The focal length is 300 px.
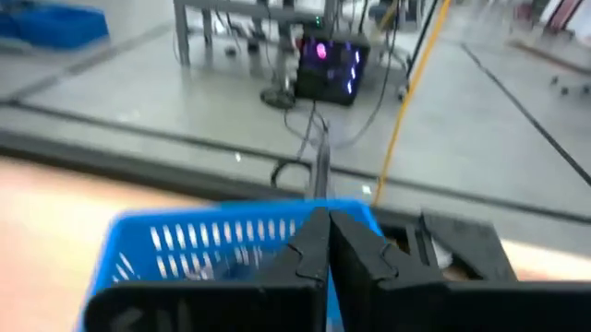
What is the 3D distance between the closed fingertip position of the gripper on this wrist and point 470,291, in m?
0.076

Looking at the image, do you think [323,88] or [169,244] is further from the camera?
[323,88]

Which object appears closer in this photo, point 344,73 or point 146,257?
point 146,257

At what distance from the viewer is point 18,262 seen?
0.205 meters

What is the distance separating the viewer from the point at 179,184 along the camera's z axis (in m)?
0.268

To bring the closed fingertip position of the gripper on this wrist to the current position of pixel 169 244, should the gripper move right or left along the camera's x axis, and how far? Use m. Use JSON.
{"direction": "left", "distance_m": 0.089}

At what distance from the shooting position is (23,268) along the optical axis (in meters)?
0.203

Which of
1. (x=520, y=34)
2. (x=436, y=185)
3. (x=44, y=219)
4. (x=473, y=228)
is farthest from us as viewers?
(x=520, y=34)

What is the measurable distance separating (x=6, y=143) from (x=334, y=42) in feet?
6.362

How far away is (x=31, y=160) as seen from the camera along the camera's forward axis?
27.7 cm

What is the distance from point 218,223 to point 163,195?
106 mm

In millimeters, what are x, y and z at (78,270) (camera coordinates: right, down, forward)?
(-152, 72, 206)

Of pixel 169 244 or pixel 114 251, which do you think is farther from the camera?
pixel 169 244

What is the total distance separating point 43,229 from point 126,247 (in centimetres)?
11.2

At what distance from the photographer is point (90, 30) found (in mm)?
2310

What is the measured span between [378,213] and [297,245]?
0.220 metres

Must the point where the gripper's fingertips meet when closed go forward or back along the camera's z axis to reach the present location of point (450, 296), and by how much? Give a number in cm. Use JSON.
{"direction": "back", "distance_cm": 7.5}

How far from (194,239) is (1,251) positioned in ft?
0.481

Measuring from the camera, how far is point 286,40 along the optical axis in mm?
2502

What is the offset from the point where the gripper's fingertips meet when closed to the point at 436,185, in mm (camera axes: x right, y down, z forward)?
(730, 77, 1473)

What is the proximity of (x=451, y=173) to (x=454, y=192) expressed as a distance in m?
0.170

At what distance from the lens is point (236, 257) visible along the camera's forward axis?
0.203 m

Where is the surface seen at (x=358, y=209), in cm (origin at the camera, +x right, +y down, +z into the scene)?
(4.3, 2.9, 20.7)

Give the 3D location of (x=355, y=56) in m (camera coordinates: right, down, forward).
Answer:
(0.392, -0.747, 2.005)

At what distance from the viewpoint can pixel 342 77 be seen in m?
2.102

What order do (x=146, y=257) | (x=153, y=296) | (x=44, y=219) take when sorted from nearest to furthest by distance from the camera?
(x=153, y=296), (x=146, y=257), (x=44, y=219)

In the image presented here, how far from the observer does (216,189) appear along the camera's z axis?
266 mm
